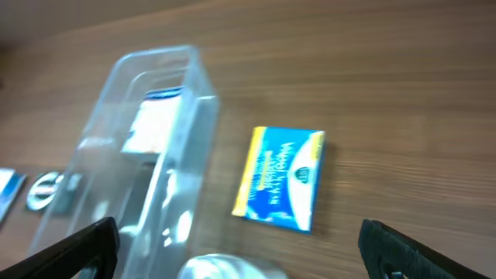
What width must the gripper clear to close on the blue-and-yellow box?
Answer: Somewhere near 3.2 inches.
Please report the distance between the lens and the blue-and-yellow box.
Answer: 10.5 inches or so.
